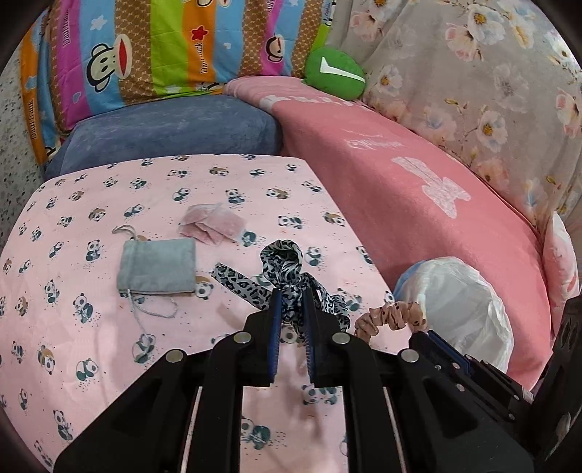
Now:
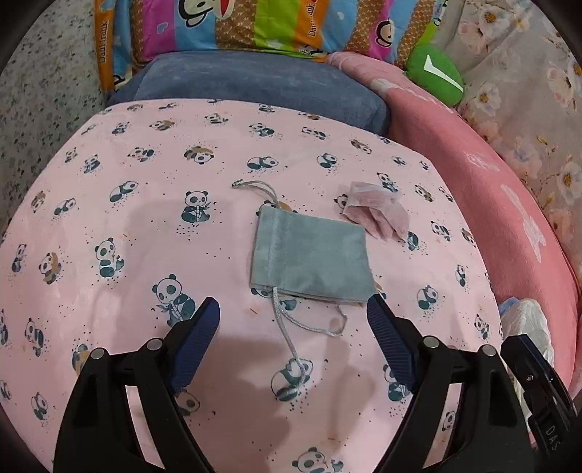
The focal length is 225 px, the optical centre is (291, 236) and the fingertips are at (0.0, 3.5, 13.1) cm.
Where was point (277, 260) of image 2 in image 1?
[130, 273]
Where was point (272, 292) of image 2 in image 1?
[127, 293]
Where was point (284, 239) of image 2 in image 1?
[136, 260]
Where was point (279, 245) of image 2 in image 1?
[132, 263]
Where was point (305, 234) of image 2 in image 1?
[150, 253]
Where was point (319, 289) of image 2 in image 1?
[155, 287]
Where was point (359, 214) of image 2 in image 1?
[191, 230]
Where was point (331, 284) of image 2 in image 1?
[162, 283]
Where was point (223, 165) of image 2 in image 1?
[110, 218]
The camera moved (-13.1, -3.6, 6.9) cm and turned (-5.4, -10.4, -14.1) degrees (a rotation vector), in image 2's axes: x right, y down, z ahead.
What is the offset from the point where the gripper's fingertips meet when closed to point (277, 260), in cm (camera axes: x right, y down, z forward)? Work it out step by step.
Match in image 1: (130, 273)
Lens distortion: too large to triangulate
Estimated depth ≈ 15.8 cm
Right of the camera = (x - centre x) × depth / focal length = (277 - 291) × 15.8 / 225 = -1.0 cm
Down from the camera = (y - centre y) × depth / focal length = (260 - 236) × 15.8 / 225 = 1.7 cm
From the fingertips = (right, down, depth) - fingertips = (-1.0, 1.7, 15.8) - (0.0, 3.5, 13.1) = (-1.0, -1.8, 2.7) cm
Between the fingers? no
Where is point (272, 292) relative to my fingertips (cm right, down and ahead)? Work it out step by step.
Match in image 1: (127, 293)
Lens distortion: too large to triangulate
Estimated depth ≈ 15.4 cm
Right of the camera ≈ -1.4 cm
Down from the camera ≈ 4.0 cm
From the fingertips = (right, down, depth) - fingertips = (-1.4, 4.0, 15.4) - (0.0, 3.5, 13.1) = (-1.4, 0.5, 2.3) cm
Between the fingers? no
